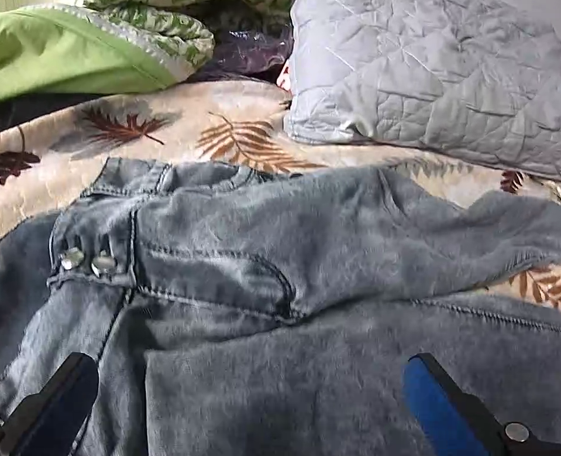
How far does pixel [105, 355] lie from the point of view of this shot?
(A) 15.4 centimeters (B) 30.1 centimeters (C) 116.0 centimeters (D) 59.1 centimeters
A
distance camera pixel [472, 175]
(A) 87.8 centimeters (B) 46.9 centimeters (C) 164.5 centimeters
B
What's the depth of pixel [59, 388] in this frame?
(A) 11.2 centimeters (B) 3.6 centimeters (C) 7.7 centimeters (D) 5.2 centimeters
C
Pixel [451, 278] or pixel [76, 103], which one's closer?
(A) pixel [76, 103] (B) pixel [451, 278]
B
